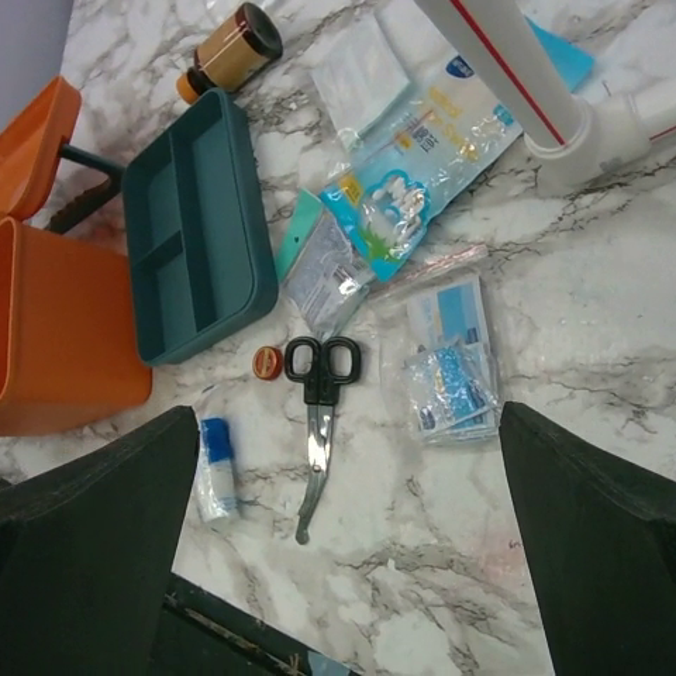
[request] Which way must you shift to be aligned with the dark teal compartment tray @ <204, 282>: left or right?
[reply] left
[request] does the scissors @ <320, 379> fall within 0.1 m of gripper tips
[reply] nope
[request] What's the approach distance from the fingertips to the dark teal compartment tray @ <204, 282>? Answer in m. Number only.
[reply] 0.264
